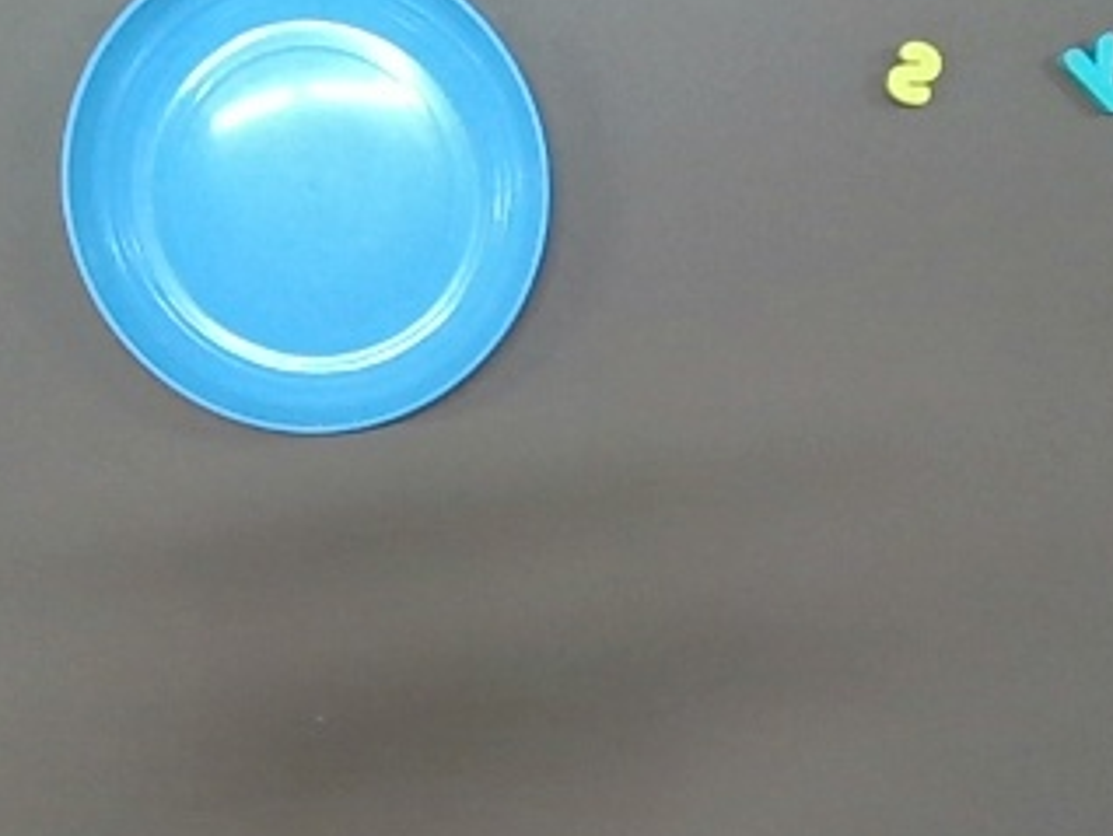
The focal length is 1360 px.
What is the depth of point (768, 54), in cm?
56.7
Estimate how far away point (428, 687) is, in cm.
63.3
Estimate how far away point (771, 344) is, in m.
0.598
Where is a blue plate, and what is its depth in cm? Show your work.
Pixel: (306, 176)
Edges: (64, 185), (547, 185)
Apparent span = 547 − 64 = 483 px
Physical span ≈ 19.7 cm
Distance = focal length × physical span / apparent span = 1360 × 19.7 / 483 = 55.5 cm
